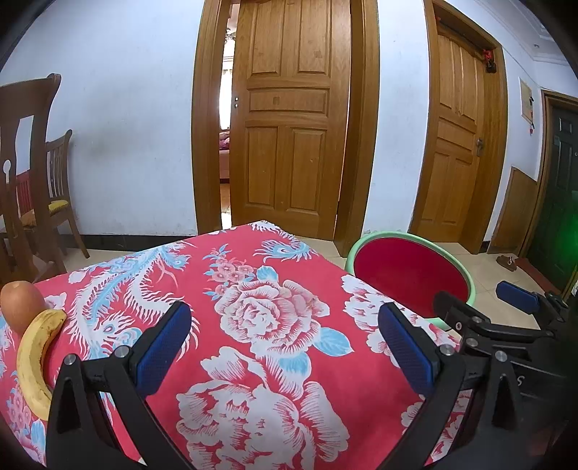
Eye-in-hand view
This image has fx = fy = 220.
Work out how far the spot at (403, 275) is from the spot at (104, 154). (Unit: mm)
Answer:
Somewhere around 1610 mm.
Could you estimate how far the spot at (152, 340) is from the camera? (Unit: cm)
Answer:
Depth: 7.1 cm.
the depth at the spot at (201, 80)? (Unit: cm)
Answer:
About 85.7 cm.
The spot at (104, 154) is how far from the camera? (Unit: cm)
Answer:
The depth is 96.1 cm.
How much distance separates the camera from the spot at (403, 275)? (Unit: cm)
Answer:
45.8 cm from the camera.
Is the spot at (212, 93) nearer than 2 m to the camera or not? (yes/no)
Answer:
yes
